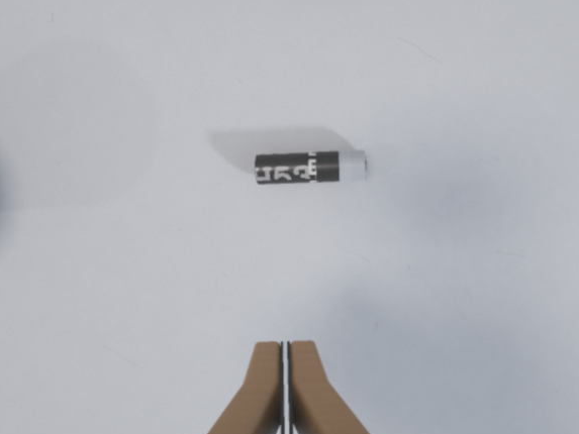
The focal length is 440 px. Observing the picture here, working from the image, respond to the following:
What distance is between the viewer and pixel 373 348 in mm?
229

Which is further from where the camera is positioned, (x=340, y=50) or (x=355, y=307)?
(x=355, y=307)

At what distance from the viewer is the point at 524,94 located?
0.198 m

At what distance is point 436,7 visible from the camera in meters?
0.194

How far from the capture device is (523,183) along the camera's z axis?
20.5 centimetres

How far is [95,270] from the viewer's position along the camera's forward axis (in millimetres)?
236

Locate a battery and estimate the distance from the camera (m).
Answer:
[310, 167], 0.199 m

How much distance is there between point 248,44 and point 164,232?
0.332ft

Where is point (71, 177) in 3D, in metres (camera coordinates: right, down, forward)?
(-0.112, -0.020, 0.227)

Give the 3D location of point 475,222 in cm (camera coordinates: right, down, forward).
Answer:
(8.8, 0.3, 21.1)

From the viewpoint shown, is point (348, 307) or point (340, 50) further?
point (348, 307)

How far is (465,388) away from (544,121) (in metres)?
0.136

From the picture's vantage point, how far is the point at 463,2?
0.193 meters

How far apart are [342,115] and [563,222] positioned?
11.5cm

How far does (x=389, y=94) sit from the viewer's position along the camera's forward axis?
0.667ft

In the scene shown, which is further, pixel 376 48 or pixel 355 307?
pixel 355 307

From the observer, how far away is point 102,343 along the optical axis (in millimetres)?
245

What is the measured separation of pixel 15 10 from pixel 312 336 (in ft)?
0.712
